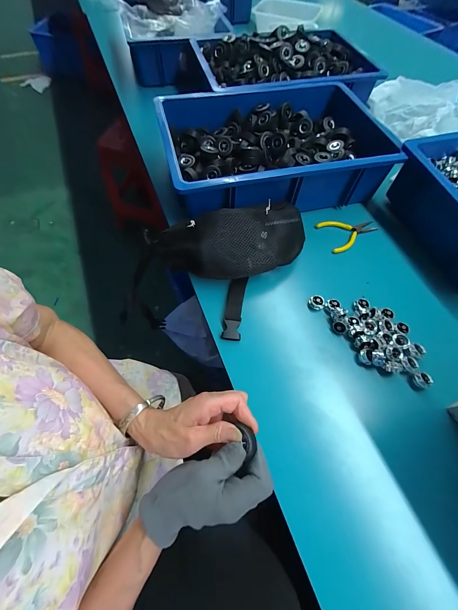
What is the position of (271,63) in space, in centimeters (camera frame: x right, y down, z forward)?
(10.1, -58.1, 62.4)

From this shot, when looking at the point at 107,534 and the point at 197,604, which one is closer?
the point at 107,534

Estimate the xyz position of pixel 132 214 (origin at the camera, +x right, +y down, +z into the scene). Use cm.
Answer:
(-52.7, -49.8, 142.1)

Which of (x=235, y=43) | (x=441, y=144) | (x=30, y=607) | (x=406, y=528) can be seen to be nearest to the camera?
(x=30, y=607)

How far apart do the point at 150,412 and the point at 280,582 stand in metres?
0.24

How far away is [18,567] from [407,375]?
0.47 metres

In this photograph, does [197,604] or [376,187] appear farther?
[376,187]

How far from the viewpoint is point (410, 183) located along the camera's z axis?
519 mm

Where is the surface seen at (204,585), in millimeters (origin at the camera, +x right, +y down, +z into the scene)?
(-28, 325, 299)

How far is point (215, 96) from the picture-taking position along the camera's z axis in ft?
1.87

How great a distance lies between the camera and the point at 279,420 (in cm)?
35.8

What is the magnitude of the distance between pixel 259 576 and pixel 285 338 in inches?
11.57

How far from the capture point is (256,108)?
1.936 feet

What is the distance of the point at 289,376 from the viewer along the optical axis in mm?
396

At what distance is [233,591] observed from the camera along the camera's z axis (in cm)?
29.3

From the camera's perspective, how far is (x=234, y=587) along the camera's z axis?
0.969 feet

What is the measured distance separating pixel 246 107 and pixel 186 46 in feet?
0.96

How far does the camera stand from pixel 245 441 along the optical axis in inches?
10.89

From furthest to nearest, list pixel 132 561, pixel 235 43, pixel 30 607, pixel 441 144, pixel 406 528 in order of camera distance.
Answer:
pixel 235 43 > pixel 441 144 > pixel 406 528 > pixel 132 561 > pixel 30 607

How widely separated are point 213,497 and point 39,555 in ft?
0.44

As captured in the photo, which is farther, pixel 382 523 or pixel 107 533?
pixel 382 523

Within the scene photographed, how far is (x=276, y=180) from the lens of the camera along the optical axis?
1.486 feet

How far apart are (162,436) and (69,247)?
1.44 m
